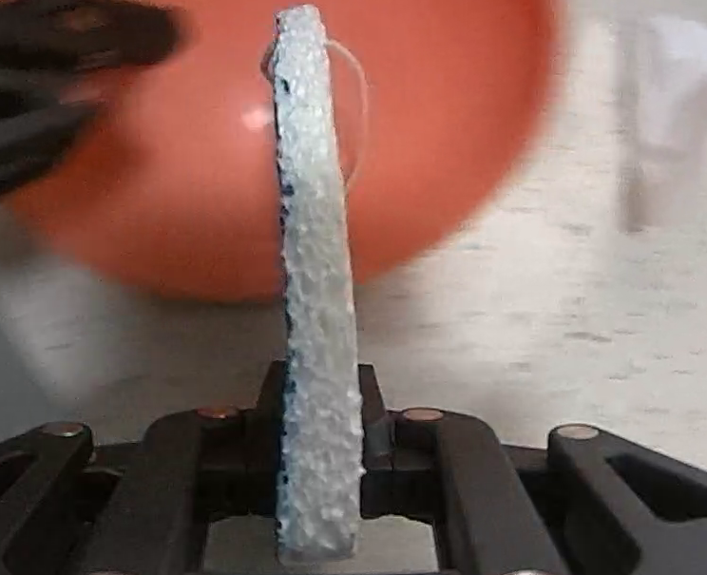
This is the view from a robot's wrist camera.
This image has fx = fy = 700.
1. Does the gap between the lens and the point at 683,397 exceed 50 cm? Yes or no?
no
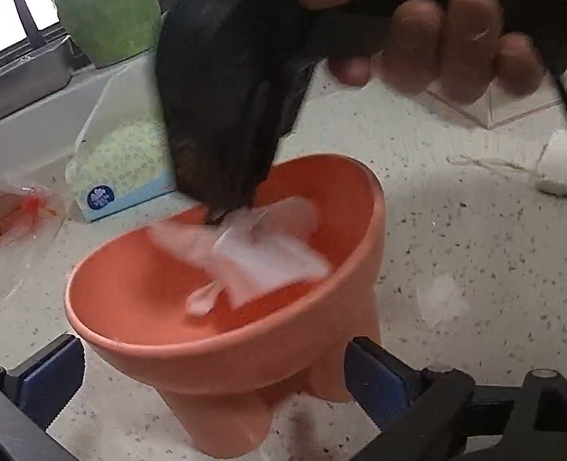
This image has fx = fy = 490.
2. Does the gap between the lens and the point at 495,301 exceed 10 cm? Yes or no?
yes
